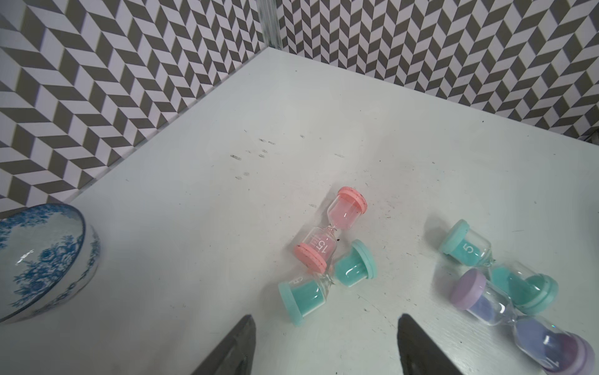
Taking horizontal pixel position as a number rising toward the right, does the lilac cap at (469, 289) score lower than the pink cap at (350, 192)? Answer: no
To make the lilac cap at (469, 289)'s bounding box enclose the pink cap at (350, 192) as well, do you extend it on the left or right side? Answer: left
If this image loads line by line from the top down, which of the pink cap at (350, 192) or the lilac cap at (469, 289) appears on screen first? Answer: the pink cap
